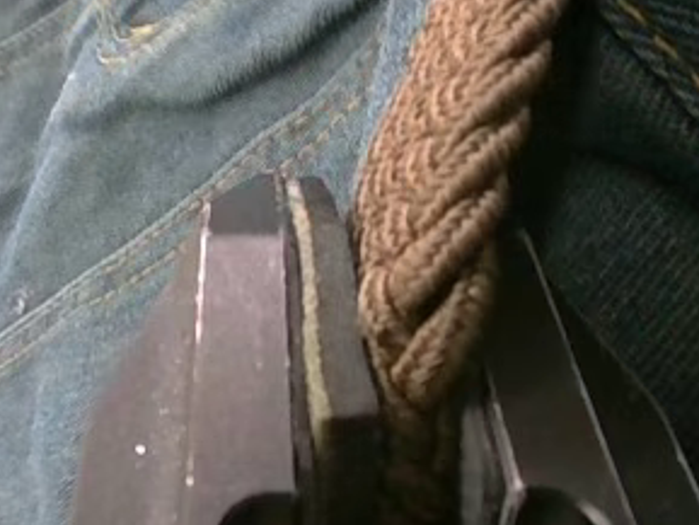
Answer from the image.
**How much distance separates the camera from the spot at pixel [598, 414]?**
0.066 m

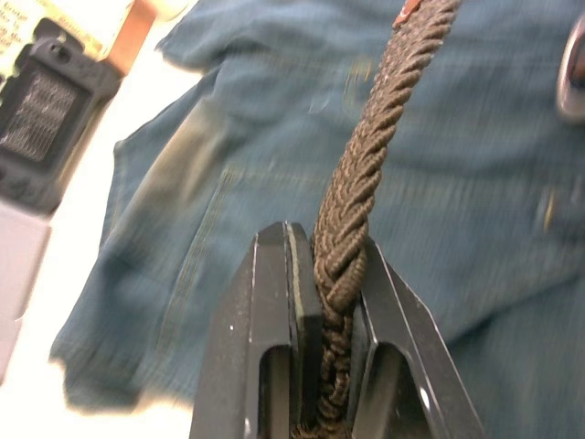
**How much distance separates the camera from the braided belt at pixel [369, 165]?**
0.070 m

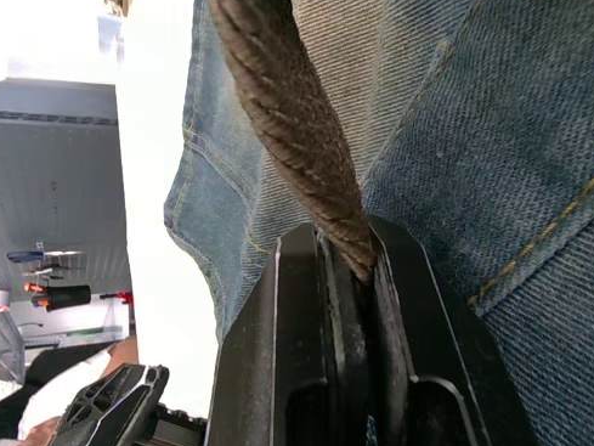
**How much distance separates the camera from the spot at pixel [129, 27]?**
0.510 m

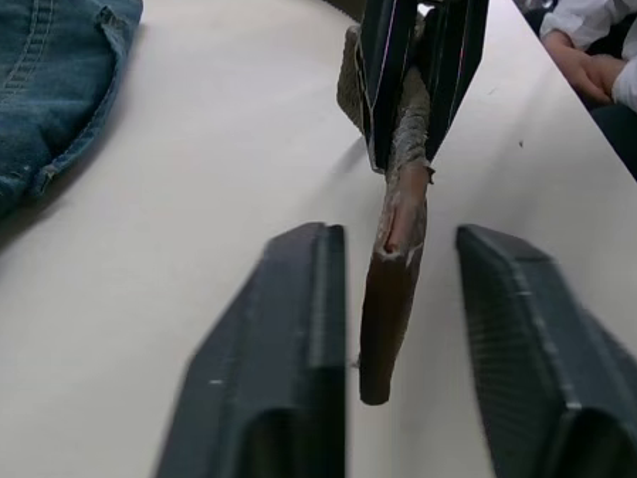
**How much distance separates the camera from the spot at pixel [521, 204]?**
0.270 m

